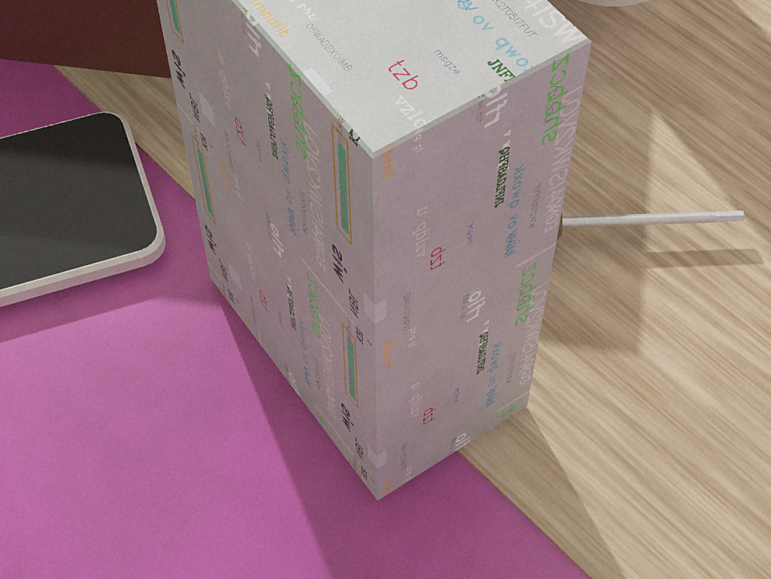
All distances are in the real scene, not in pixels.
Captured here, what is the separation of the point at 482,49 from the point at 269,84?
0.163ft

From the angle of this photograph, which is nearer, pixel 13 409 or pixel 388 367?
pixel 388 367

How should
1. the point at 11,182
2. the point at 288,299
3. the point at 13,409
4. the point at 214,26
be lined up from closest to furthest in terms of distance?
the point at 214,26 < the point at 288,299 < the point at 13,409 < the point at 11,182

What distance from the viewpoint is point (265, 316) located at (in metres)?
0.412

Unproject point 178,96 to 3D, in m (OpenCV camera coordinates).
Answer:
(-0.058, -0.054, 0.373)

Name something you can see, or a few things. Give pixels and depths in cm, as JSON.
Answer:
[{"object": "box", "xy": [383, 202], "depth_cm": 28.6}]

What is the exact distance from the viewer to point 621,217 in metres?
0.453

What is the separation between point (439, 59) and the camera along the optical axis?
0.285 metres

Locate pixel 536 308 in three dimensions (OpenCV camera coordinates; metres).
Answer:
(0.042, 0.005, 0.373)

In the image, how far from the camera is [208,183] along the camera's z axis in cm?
39.2

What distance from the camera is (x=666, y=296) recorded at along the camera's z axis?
1.467 ft

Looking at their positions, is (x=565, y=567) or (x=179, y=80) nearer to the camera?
(x=179, y=80)

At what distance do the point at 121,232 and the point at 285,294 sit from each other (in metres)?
0.097

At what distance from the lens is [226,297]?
0.444 meters

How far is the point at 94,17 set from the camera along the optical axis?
481 mm

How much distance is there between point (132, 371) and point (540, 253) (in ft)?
0.499

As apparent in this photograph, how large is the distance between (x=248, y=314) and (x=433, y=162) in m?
0.157

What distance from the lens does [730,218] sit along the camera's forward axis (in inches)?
17.88
